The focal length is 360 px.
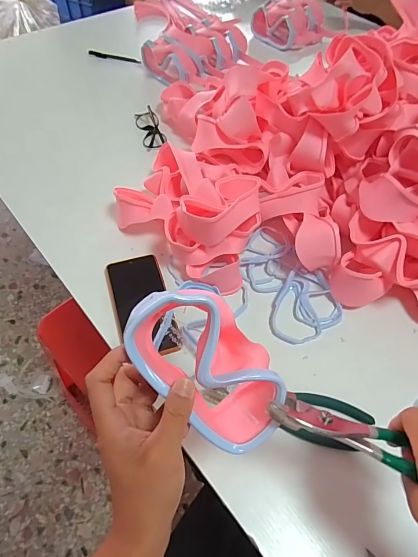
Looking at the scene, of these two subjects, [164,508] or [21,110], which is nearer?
[164,508]

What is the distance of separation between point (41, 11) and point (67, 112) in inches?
64.09

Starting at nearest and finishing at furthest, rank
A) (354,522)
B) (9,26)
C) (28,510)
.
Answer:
(354,522) → (28,510) → (9,26)

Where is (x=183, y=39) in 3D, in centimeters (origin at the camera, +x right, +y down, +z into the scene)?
(-6.0, -56.4, 85.9)

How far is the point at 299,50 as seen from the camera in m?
1.056

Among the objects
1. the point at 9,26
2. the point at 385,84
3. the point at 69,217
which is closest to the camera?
the point at 385,84

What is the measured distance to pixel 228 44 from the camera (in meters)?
0.912

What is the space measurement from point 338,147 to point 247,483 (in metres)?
0.511

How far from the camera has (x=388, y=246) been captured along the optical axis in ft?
1.681

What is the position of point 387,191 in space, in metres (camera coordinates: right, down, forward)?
(0.253, -0.124, 0.516)

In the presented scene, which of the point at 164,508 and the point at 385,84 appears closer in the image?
the point at 164,508

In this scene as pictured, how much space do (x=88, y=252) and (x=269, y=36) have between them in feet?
2.922

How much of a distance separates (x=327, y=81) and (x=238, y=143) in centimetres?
16.3

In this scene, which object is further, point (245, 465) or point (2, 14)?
point (2, 14)

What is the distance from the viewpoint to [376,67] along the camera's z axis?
1.739ft

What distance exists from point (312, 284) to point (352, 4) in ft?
3.168

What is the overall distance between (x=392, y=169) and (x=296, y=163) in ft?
0.487

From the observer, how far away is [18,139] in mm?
784

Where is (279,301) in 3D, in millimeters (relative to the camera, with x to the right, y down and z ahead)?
(104, 35, 537)

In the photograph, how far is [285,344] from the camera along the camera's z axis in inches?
19.75

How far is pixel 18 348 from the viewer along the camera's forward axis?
4.345 feet

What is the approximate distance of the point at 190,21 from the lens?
3.592ft

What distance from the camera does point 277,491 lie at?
0.403 metres
